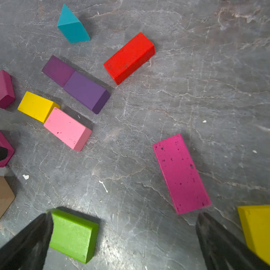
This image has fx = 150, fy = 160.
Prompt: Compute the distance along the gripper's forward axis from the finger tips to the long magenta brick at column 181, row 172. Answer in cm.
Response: 4.3 cm.

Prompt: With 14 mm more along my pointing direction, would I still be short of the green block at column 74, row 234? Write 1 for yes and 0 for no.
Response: 1

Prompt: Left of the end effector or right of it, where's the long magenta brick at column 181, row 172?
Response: Right.

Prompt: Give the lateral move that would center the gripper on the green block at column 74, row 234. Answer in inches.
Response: Left 2.0 in.

